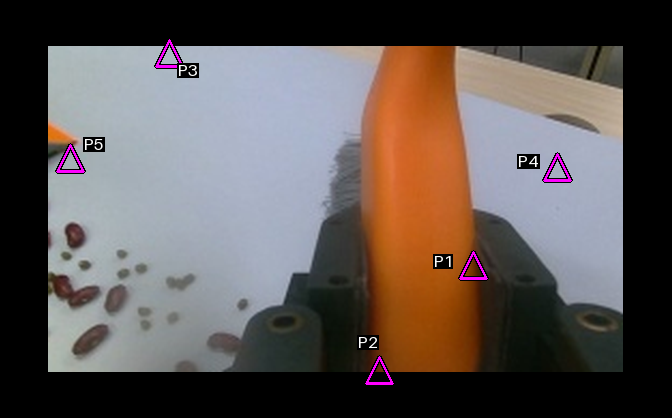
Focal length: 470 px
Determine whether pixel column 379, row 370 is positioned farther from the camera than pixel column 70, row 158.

No

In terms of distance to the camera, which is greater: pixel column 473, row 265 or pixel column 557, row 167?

Pixel column 557, row 167

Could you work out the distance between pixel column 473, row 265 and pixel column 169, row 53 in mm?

402 millimetres

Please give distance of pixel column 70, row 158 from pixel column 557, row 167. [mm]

315 millimetres

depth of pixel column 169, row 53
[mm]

419 millimetres

